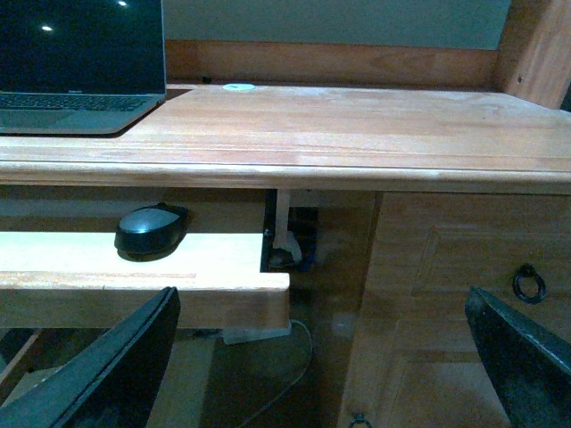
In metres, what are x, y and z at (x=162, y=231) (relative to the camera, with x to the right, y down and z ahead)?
(-0.118, 0.013, 0.342)

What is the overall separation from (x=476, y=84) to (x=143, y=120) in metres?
0.71

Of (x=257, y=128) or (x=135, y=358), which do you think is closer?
(x=135, y=358)

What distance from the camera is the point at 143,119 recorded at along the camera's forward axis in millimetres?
481

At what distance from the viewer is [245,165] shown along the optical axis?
34.3 cm

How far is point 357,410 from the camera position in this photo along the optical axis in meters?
0.59

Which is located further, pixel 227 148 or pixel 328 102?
pixel 328 102

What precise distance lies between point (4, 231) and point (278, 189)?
11.61 inches

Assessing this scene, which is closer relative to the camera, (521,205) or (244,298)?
(244,298)

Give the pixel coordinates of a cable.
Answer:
(297,378)

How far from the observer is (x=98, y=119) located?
1.436 feet

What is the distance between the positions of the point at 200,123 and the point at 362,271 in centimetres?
28.2

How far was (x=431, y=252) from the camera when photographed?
40.6 centimetres

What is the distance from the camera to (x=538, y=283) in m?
0.42

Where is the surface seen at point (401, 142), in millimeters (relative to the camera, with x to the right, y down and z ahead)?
(140, -92, 427)

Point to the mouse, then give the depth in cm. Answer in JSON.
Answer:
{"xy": [149, 228], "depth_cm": 33.5}

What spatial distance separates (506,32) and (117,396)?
90.6cm

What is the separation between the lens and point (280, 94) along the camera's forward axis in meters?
0.64

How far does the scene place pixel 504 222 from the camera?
1.263 ft
